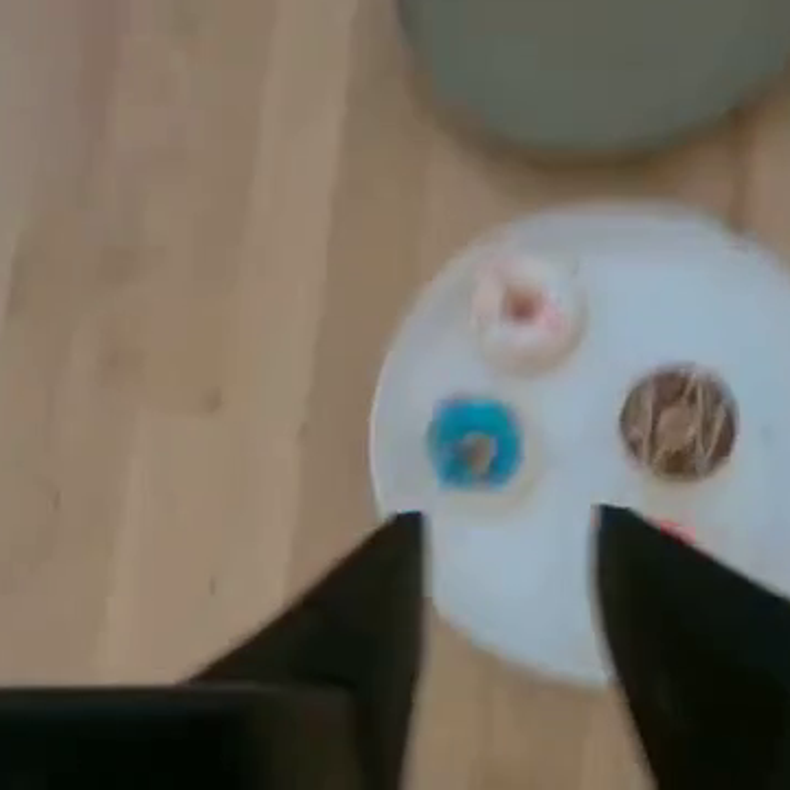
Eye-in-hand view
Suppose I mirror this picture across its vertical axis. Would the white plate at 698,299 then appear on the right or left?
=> Left.
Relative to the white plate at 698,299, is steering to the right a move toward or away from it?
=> Toward.
